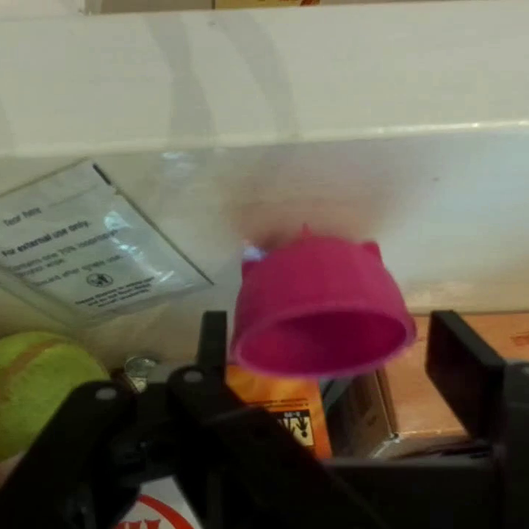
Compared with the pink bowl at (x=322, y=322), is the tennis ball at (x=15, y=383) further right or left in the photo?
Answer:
left
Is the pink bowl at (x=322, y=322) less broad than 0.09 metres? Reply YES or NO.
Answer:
YES.
